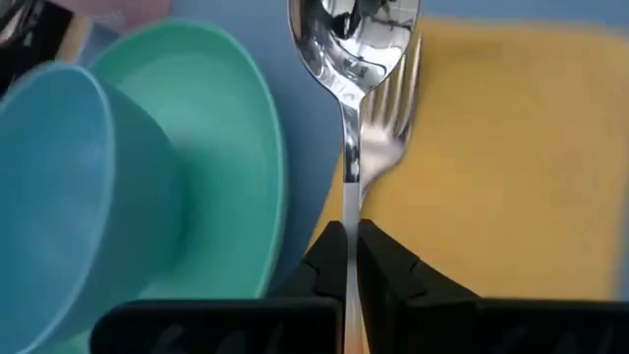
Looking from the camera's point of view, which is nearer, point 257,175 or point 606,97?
point 606,97

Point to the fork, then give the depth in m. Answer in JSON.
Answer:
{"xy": [388, 129], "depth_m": 0.152}

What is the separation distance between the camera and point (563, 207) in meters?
0.123

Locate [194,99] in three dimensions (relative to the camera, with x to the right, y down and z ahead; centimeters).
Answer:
(-8.7, -5.5, 22.4)

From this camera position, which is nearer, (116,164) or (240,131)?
(116,164)

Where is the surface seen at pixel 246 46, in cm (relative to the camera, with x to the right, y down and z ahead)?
(-5.0, -9.3, 22.5)

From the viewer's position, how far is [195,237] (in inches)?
7.90

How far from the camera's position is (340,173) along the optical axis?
6.61 inches

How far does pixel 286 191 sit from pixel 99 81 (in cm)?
10.5

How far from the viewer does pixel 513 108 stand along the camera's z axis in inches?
5.34

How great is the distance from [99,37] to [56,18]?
0.075m

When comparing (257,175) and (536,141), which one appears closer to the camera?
(536,141)

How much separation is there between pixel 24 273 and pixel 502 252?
0.828 ft

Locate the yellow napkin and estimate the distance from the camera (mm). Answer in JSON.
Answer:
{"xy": [511, 158], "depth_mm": 132}

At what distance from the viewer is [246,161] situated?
19.6cm

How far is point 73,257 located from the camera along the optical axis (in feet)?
0.631

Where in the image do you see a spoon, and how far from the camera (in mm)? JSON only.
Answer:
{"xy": [351, 44], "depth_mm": 110}

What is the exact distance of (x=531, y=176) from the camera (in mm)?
129

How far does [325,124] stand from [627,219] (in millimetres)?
139

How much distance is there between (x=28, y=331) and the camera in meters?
0.152
